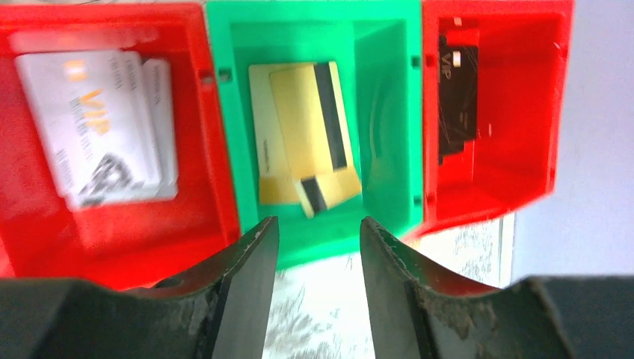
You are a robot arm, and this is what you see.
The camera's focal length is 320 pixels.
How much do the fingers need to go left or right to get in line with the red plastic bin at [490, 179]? right: 0.160 meters
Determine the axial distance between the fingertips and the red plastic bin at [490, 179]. around 0.114 meters
